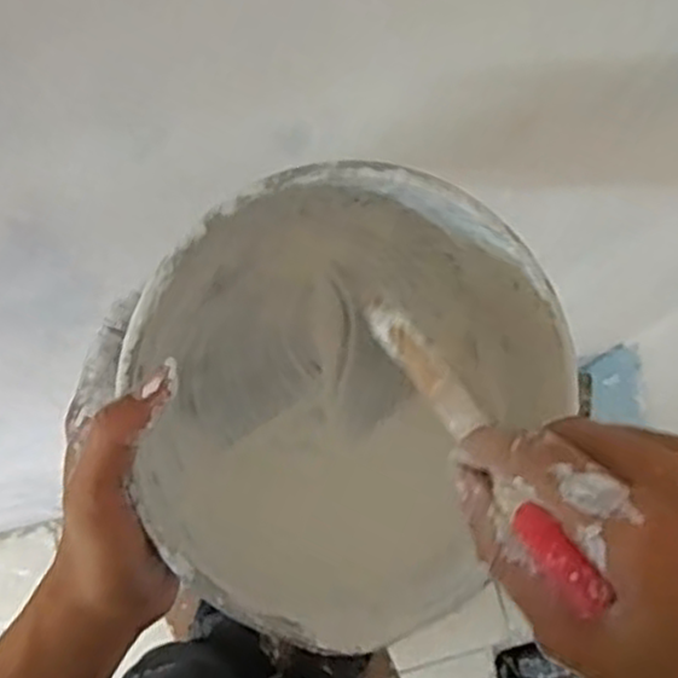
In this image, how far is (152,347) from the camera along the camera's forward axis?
385mm

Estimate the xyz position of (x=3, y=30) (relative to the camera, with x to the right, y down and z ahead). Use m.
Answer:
(-0.107, -0.098, 0.265)

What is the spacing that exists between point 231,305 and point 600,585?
0.748 feet

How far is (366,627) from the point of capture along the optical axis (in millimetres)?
345

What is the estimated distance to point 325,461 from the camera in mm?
398

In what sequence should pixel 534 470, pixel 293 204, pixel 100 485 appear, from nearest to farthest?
pixel 534 470
pixel 100 485
pixel 293 204

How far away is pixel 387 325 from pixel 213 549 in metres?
0.132

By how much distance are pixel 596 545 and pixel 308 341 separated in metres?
0.204

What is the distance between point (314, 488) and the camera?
0.394m

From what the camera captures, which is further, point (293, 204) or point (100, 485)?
point (293, 204)

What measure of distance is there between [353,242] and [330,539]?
14.0 cm

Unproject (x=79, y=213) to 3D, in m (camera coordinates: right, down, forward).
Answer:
(-0.128, -0.062, 0.413)

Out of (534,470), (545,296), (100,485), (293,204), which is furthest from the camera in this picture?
(293,204)

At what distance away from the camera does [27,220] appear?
0.407 m

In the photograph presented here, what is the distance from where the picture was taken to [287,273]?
0.404 metres

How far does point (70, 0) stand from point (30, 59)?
3.5 cm

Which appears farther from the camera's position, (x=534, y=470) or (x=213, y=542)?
(x=213, y=542)

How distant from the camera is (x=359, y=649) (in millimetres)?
335

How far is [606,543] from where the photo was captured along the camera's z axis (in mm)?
223

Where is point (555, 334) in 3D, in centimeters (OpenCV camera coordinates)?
(9.2, -0.2, 35.7)

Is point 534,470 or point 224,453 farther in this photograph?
point 224,453

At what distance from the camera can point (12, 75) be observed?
289 millimetres

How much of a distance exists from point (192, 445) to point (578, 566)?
0.694 ft
